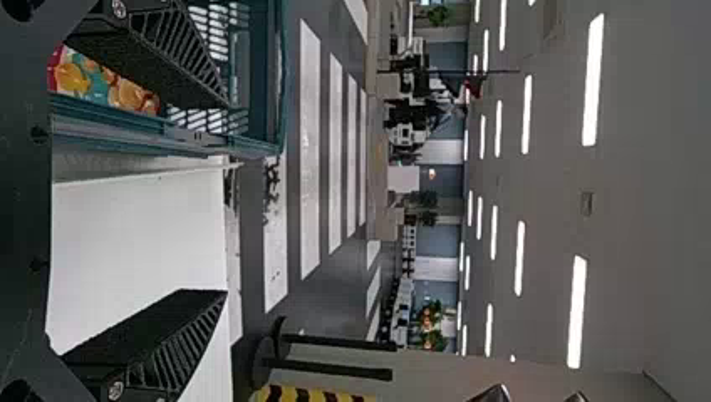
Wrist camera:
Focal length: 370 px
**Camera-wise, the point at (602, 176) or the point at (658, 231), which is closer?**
point at (658, 231)

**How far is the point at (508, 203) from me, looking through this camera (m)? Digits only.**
7.04

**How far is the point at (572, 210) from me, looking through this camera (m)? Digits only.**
4.05

